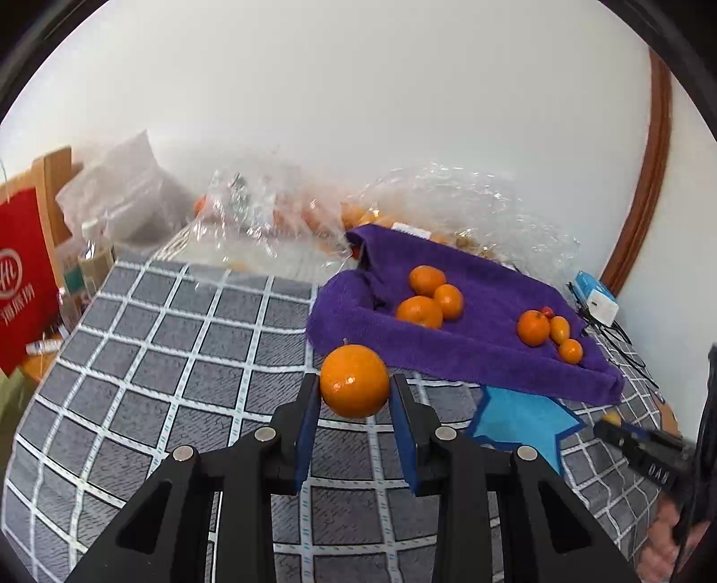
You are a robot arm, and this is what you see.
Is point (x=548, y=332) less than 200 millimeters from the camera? No.
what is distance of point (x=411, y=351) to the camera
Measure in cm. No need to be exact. Around 20 centimeters.
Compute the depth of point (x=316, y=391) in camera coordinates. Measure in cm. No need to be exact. Around 10 centimeters.
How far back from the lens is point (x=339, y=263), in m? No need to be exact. Around 0.29 meters.
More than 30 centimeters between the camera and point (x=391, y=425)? No.
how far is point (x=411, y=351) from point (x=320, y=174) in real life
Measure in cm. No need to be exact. Around 37 centimeters.
